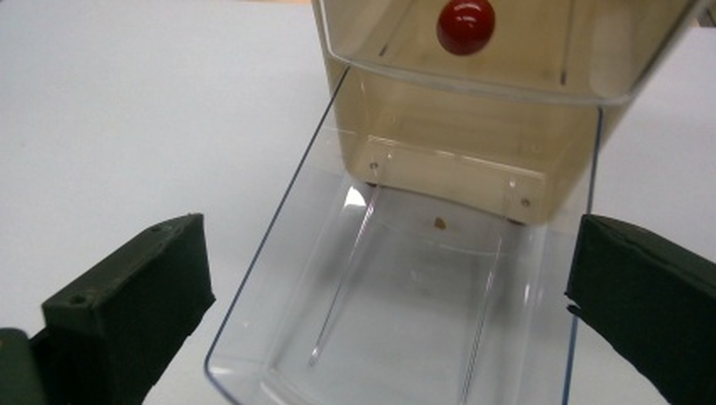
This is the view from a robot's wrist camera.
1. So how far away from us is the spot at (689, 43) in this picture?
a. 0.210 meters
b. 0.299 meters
b
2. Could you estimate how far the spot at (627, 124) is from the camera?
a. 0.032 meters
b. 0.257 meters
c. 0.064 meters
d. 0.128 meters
b
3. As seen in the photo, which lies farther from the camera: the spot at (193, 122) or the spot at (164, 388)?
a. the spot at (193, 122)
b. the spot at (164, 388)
a
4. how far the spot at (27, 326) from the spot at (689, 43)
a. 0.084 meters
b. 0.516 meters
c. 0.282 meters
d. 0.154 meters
b
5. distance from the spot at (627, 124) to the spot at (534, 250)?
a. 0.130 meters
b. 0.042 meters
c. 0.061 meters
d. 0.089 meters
a
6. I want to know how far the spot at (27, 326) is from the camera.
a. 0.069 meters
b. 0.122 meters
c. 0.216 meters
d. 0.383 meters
c
